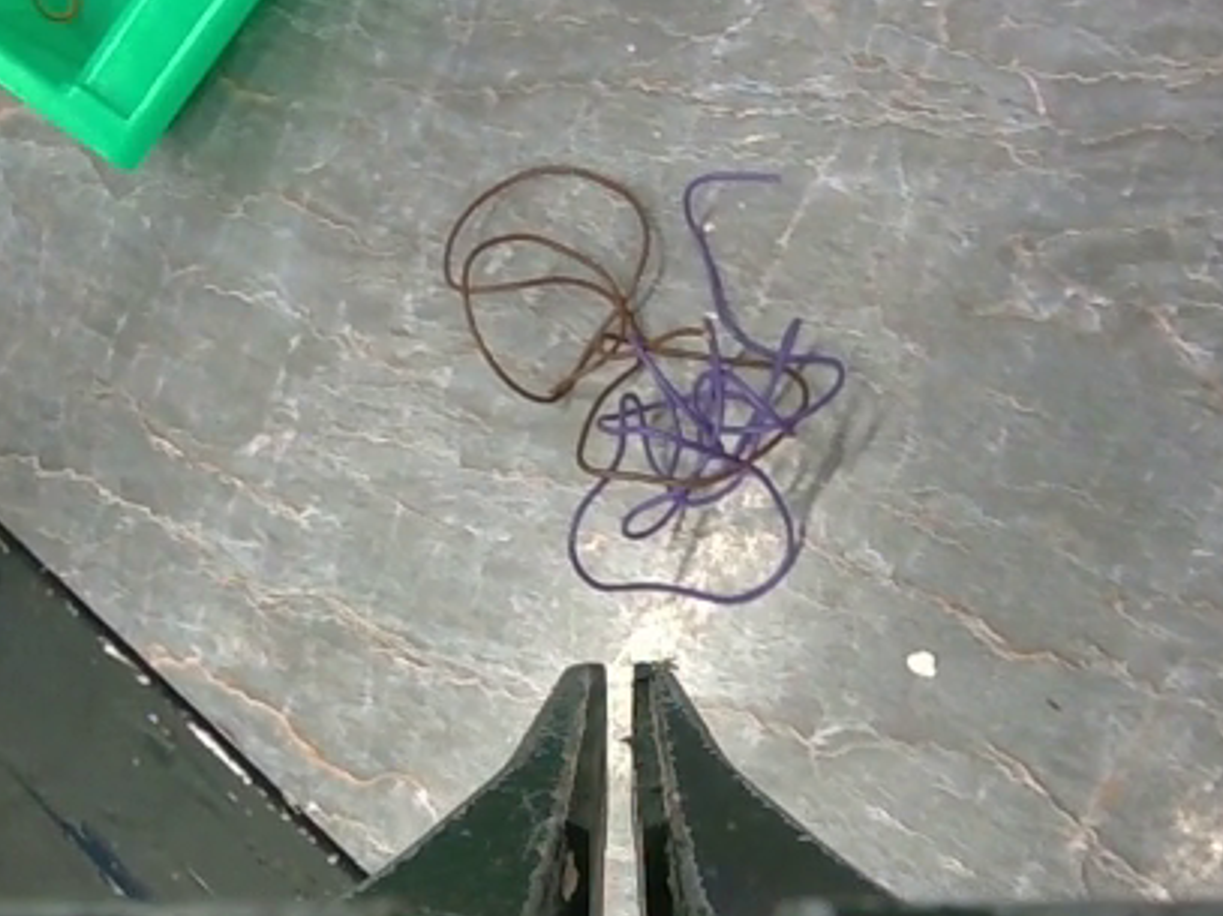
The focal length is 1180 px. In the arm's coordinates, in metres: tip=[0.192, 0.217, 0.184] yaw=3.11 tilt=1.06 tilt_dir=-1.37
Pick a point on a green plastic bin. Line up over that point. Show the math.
Green plastic bin: at (112, 73)
Spot straight below the gripper: (872, 698)
Gap right in the image ≈ -0.221 m
Gap up in the image ≈ 0.199 m
Image right, in the arm's axes = (cos(yaw), sin(yaw)) = (cos(3.11), sin(3.11)) = (-1.000, 0.032)
Image up, in the arm's axes = (-sin(yaw), cos(yaw)) = (-0.032, -1.000)
Move = gap right · image right + gap up · image up = -0.221 · (-1.000, 0.032) + 0.199 · (-0.032, -1.000) = (0.215, -0.206) m
New position = tip + move = (0.192, 0.217) + (0.215, -0.206) = (0.407, 0.011) m
Distance to move = √(0.215² + (-0.206)²) = 0.298 m
Lined up already (within 0.02 m)? 0.298 ≥ 0.02, so no
